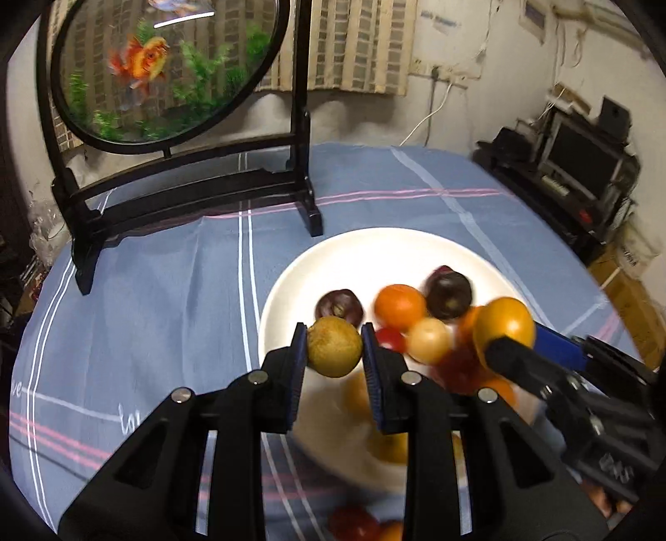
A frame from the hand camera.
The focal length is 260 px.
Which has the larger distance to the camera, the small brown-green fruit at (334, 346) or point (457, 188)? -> point (457, 188)
